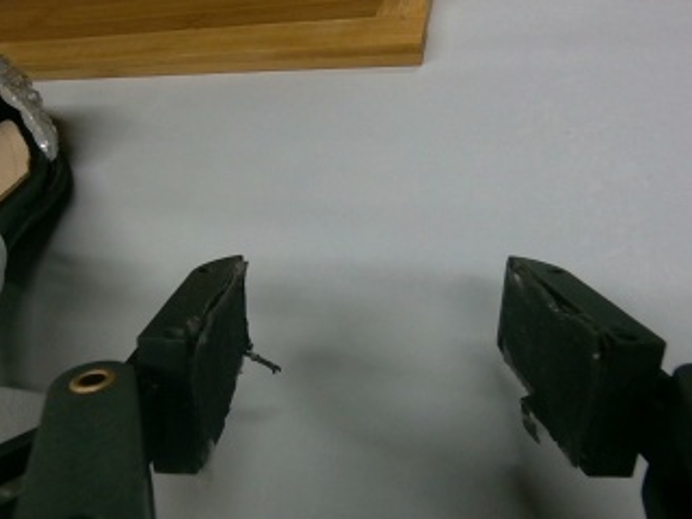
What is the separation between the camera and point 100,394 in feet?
0.198

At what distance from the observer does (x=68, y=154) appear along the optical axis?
0.192m

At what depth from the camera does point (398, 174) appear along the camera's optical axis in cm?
15.4

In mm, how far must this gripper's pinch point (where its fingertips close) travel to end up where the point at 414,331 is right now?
21

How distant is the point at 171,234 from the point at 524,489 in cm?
12.6

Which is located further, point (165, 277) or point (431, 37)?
point (431, 37)

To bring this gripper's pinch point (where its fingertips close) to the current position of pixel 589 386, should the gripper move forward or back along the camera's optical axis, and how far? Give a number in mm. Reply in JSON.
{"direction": "back", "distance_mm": 45}

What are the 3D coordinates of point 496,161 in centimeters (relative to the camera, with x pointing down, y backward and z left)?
(-3.1, -15.0, -4.7)

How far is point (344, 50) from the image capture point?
18.5cm

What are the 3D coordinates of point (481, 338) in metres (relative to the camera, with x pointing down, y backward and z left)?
(0.020, -0.120, -0.034)

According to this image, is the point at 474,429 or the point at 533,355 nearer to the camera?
the point at 533,355

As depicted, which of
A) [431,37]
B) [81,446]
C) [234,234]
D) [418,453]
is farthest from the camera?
[431,37]

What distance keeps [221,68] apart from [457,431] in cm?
17.3

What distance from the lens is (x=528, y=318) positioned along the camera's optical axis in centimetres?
8.5

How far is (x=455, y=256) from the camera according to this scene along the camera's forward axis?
0.134m

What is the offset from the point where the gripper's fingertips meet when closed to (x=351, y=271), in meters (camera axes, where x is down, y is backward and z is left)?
(-0.003, -0.024, 0.004)

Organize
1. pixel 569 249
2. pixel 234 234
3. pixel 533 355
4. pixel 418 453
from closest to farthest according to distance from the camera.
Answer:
pixel 533 355, pixel 418 453, pixel 569 249, pixel 234 234

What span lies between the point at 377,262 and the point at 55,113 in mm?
175

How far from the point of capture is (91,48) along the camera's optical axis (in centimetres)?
22.0

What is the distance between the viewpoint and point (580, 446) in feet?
0.231

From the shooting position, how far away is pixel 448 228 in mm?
139

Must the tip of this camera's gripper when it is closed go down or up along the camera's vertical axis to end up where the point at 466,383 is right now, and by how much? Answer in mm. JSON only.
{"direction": "down", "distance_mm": 24}

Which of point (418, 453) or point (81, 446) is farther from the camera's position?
point (418, 453)

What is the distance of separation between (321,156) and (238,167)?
3.0 cm

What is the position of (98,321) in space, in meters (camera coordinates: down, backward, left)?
(0.019, -0.143, 0.077)

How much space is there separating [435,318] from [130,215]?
0.371 ft

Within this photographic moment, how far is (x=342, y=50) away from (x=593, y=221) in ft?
0.371
